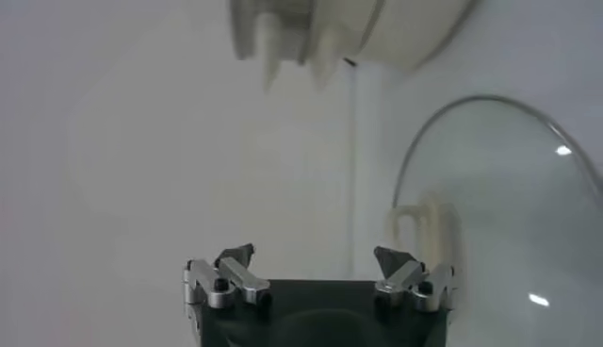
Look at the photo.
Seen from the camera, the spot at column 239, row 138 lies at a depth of 593 mm.
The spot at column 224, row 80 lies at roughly 601 mm from the camera.
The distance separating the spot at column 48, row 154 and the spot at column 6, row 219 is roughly 133 mm.
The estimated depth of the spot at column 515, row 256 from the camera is 239 mm.
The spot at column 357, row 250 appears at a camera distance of 572 mm.
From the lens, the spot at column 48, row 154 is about 563 mm away.
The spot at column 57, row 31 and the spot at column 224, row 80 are 330 mm apart.
